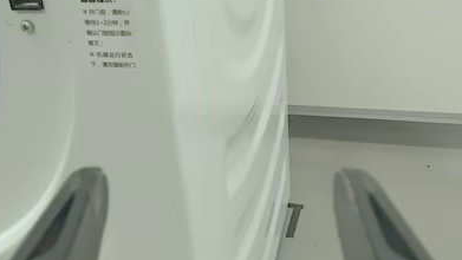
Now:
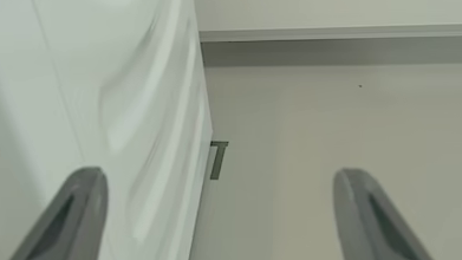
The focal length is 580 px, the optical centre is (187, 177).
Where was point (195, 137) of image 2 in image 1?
[278, 196]
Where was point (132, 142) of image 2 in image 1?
[240, 190]
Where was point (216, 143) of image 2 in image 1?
[293, 205]
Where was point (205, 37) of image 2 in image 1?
[294, 110]
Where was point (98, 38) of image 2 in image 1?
[228, 105]
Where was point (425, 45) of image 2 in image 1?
out of view
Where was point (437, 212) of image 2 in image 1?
out of view
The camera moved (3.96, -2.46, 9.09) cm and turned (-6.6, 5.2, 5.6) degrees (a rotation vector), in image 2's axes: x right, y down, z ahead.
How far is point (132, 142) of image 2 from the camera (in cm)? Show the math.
Same point in image 1: (240, 190)
Lens distortion: small
Corrected for the turn = (240, 190) rotated by (6.6, -5.2, -5.6) degrees = (185, 121)
Shift in x = 185 − 132 = 53 px
Pixels from centre = 185 − 187 = -2 px
Depth = (focal length × move right − pixels from centre × move ahead) ÷ shift = (580 × 3.96 − (-2) × 9.09) ÷ 53 = (2296.8 − (-18.18)) ÷ 53 = 2314.98 ÷ 53 = 43.7 cm
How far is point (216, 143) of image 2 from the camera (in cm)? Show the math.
Same point in image 1: (293, 205)
Lens distortion: small
Corrected for the turn = (293, 205) rotated by (6.6, -5.2, -5.6) degrees = (238, 130)
Shift in x = 238 − 216 = 22 px
Pixels from centre = 238 − 187 = 51 px
Depth = (focal length × move right − pixels from centre × move ahead) ÷ shift = (580 × 3.96 − 51 × 9.09) ÷ 22 = (2296.8 − 463.59) ÷ 22 = 1833.21 ÷ 22 = 83.3 cm
